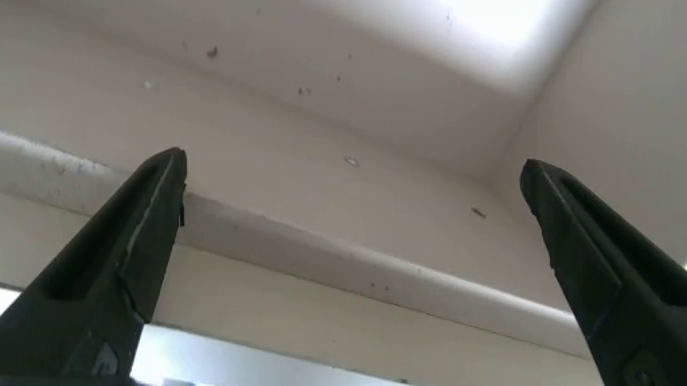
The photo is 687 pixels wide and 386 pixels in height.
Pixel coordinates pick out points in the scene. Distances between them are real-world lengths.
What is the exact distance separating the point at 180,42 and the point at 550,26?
0.224 m

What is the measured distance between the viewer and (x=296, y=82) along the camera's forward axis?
27.2 cm

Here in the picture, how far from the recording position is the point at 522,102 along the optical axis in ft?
0.969

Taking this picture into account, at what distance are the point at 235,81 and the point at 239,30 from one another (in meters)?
0.030

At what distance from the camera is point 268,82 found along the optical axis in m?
0.269

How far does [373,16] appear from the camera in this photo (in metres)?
0.259

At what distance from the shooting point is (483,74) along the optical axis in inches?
11.17

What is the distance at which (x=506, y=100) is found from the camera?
293 mm

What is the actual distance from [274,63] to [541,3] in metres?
0.164

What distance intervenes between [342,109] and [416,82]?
0.164ft

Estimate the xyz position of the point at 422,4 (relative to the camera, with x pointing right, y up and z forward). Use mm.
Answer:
(46, 111, 259)

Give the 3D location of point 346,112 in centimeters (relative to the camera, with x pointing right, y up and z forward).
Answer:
(0.1, 5.2, 28.4)

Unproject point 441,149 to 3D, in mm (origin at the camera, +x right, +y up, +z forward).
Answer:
(66, 30, 303)

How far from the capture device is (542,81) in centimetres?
29.0

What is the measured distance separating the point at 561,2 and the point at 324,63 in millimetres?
146

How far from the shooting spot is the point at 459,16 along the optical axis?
0.867 feet

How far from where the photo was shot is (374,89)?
280mm
